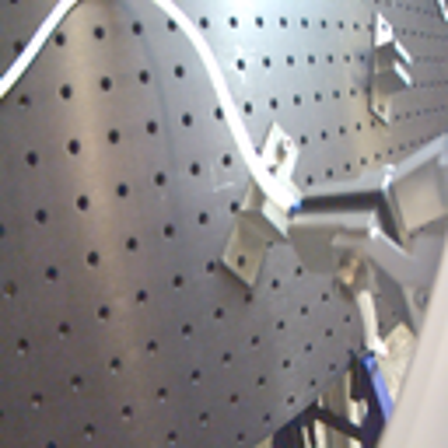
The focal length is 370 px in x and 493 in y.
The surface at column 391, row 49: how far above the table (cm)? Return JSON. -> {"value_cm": 2.1}
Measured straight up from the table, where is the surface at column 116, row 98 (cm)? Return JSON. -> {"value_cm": 0.0}
